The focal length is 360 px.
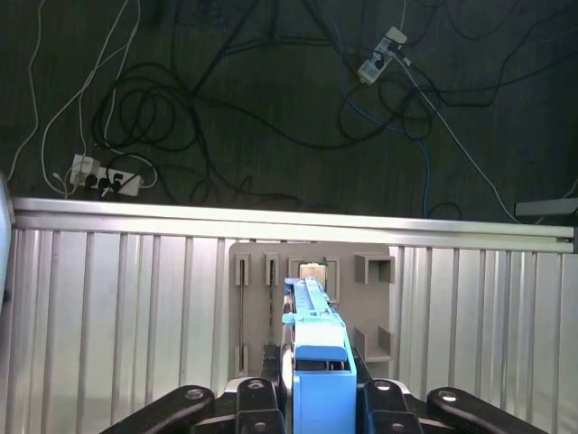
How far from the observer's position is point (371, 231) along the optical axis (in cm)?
47.2

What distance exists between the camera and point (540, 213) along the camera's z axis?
1199 millimetres

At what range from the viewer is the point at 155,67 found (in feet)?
3.964

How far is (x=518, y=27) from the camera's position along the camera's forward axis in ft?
4.309

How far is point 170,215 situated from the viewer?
442 millimetres

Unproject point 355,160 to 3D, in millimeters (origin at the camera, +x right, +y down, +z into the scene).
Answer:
(235, -216, 1269)

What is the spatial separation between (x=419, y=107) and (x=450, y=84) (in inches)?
5.71

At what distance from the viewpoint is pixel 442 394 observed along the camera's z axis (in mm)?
110

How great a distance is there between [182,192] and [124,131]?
28.1cm

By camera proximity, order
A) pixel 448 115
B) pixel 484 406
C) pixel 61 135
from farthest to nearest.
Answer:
pixel 448 115, pixel 61 135, pixel 484 406

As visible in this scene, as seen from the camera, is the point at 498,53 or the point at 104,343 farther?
the point at 498,53

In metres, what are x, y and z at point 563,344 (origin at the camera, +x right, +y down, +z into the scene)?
(0.381, 0.172, 0.491)

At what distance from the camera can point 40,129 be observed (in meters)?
1.166

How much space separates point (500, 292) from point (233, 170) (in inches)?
36.40

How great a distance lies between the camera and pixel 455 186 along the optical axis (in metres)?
1.300

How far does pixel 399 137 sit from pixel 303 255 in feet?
3.219

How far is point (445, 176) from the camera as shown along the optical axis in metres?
1.297

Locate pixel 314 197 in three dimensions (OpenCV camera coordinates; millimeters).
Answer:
(90, -83, 1251)

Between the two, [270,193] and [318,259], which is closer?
[318,259]

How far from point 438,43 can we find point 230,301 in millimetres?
1289

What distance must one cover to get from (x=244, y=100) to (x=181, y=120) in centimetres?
22.6

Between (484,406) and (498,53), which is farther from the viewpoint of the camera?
(498,53)

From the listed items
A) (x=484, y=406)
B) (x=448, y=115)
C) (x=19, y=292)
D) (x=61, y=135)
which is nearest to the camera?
(x=484, y=406)
